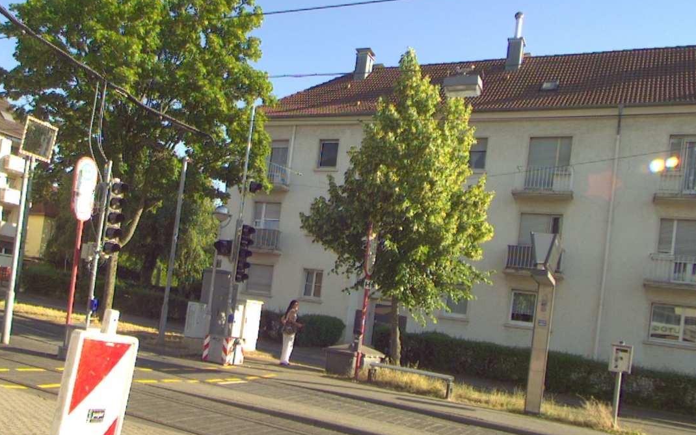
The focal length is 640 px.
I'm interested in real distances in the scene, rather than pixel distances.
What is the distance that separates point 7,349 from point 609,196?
21464 mm

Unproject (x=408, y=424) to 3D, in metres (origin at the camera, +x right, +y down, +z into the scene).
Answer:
(0.99, 3.30, 10.64)

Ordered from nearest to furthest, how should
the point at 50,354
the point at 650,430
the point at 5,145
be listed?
the point at 50,354 < the point at 650,430 < the point at 5,145

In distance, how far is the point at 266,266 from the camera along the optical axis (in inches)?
1190

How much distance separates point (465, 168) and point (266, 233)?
14.9 m

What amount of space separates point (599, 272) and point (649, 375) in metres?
5.55

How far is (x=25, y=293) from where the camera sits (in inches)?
1192

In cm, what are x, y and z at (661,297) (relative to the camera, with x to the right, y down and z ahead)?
(1077, 280, 2420)

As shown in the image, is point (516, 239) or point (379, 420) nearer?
point (379, 420)

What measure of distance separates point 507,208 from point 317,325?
8.66m

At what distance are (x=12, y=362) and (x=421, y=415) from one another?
24.0 ft

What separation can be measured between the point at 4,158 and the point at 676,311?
164 ft

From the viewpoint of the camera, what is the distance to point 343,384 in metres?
13.9

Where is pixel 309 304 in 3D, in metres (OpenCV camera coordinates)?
(-1.78, 3.79, 28.92)

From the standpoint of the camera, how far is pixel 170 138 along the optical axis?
65.4 feet

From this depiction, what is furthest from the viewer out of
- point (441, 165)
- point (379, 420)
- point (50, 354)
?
point (441, 165)

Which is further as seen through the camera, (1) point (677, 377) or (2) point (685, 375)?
(2) point (685, 375)

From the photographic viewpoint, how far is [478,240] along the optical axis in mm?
16430

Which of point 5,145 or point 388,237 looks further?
point 5,145

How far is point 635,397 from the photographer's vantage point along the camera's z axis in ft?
66.8

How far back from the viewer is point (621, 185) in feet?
83.1

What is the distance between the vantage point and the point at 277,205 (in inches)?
1204

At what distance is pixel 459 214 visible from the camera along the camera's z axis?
53.4 feet
